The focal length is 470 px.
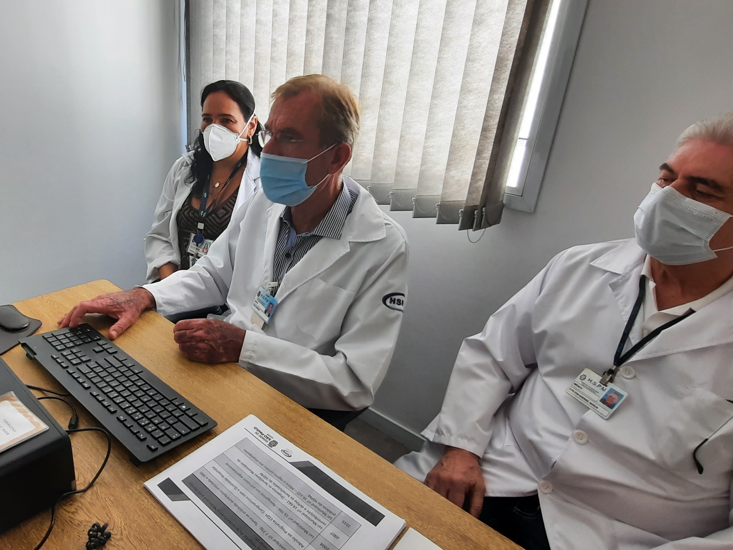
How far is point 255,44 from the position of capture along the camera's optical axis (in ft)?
6.71

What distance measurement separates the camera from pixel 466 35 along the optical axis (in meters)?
1.53

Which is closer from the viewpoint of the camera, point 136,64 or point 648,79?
point 648,79

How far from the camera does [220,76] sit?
2234 millimetres

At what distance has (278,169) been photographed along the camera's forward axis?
1307mm

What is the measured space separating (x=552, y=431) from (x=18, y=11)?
7.99ft

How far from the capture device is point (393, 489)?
0.79m

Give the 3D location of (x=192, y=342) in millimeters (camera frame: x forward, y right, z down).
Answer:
(1046, -414, 160)

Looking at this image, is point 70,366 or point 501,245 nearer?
point 70,366

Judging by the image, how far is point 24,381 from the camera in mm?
863

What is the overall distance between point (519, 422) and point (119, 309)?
42.4 inches

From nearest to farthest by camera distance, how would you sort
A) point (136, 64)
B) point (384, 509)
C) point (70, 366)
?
point (384, 509) < point (70, 366) < point (136, 64)

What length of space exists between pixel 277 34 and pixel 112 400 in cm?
172

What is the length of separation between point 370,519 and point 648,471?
691 millimetres

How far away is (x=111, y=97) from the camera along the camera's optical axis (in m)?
2.14

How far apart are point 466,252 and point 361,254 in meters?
0.63

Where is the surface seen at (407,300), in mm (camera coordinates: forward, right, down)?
(2010, 153, 108)

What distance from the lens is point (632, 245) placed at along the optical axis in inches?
51.1

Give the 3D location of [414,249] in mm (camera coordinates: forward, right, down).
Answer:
(1911, 172, -102)

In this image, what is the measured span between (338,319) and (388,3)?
3.77ft

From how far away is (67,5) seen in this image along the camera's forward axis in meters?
1.87

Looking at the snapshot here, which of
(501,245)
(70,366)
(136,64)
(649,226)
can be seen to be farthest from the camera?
(136,64)

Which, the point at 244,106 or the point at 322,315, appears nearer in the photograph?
the point at 322,315
